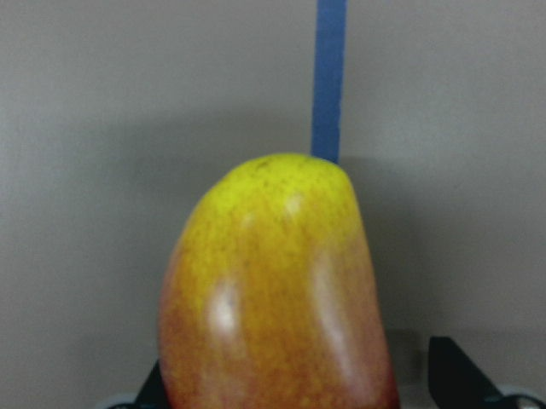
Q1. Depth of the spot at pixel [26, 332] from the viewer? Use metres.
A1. approximately 0.142 m

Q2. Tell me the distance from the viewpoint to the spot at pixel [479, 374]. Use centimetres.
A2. approximately 11.6 cm

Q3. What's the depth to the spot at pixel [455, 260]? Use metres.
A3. approximately 0.138 m

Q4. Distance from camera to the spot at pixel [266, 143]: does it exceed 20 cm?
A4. no

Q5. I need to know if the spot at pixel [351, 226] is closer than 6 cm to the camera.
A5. no

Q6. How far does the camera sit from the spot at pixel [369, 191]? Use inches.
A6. approximately 5.4 in

